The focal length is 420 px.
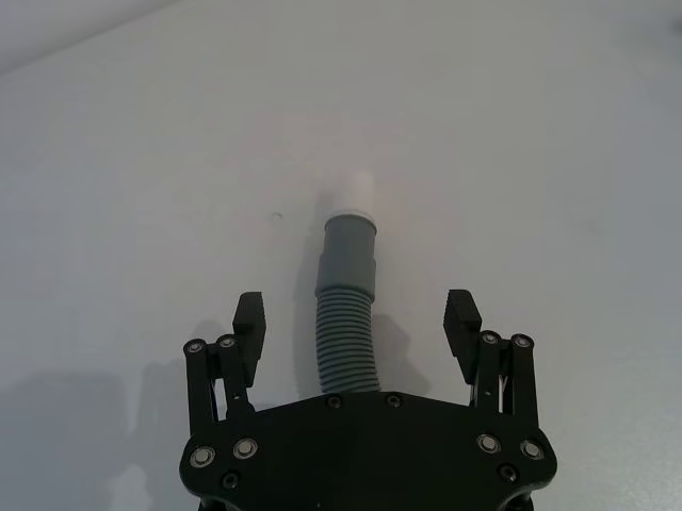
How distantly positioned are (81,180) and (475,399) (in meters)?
0.245

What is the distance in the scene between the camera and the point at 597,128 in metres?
0.248

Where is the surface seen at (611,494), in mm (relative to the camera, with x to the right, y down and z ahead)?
(105, 93, 162)

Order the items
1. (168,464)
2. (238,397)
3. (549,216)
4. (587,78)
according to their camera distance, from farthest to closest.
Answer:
(587,78) > (549,216) > (168,464) > (238,397)

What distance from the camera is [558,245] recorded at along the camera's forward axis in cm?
21.4

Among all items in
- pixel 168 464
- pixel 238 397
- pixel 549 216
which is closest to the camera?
pixel 238 397

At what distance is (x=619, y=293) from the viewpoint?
20.0 cm

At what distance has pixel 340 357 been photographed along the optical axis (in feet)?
0.532

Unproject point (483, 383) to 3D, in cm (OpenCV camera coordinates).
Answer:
(4.4, 3.9, 13.0)

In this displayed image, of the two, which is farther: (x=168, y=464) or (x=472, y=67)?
(x=472, y=67)

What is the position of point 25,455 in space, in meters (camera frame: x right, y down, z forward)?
(-0.133, 0.084, 0.176)

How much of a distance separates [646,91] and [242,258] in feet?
0.874

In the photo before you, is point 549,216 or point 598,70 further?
point 598,70

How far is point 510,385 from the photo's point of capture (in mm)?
130

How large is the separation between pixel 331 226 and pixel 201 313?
0.253 feet

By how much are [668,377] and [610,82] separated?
186 mm

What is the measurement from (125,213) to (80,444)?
120 millimetres

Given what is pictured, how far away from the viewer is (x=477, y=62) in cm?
28.0

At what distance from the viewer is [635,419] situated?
174mm

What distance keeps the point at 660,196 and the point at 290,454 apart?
235mm

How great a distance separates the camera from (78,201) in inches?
9.42

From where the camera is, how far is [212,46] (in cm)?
30.1

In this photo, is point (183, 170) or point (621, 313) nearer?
point (621, 313)
